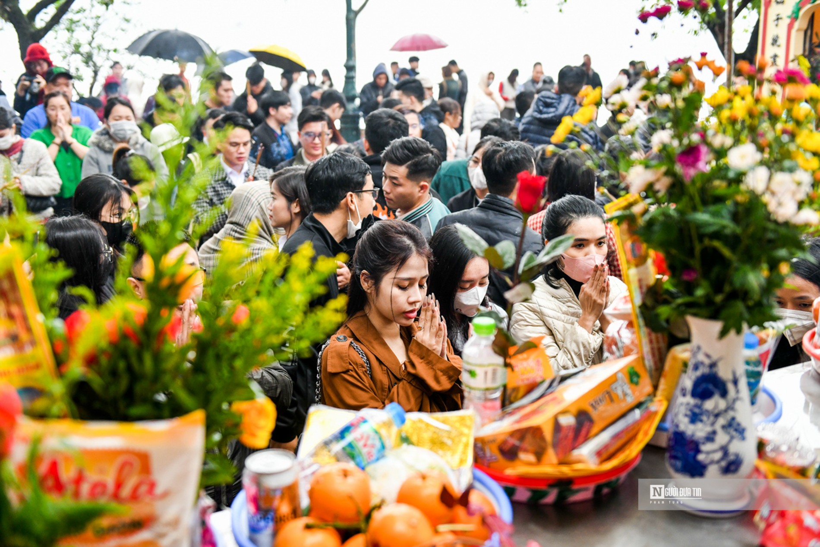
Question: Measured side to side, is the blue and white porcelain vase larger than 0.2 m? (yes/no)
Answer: No.

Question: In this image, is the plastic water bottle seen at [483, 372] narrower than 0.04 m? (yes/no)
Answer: No.

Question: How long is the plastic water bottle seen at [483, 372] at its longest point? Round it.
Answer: 0.2 m.

